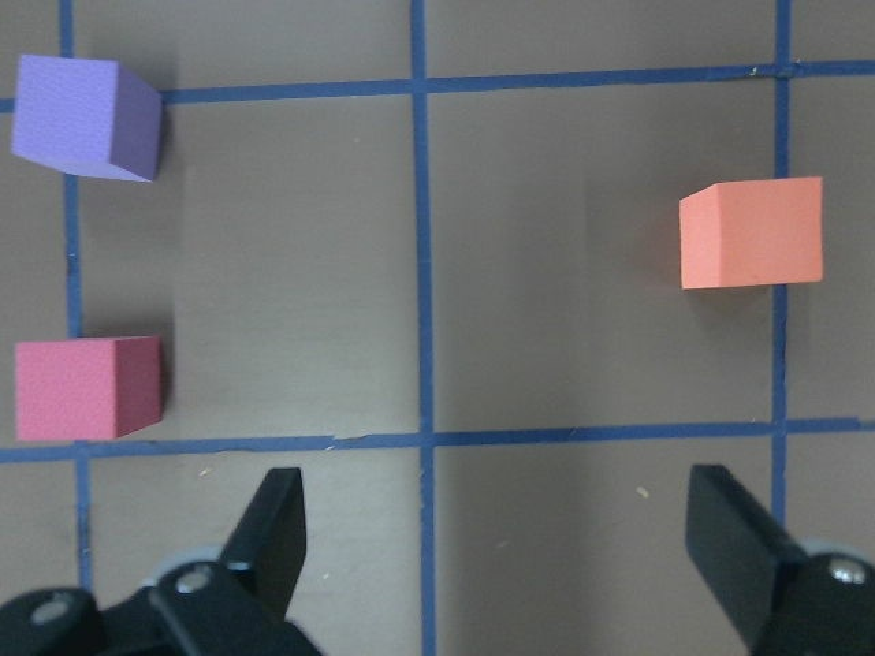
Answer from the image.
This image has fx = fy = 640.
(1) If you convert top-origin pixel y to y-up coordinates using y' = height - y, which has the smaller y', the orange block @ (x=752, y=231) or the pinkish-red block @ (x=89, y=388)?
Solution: the pinkish-red block
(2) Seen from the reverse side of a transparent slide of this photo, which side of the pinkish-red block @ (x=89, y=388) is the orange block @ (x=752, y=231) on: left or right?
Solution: left
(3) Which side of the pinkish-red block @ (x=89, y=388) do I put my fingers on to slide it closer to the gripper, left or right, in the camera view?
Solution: left
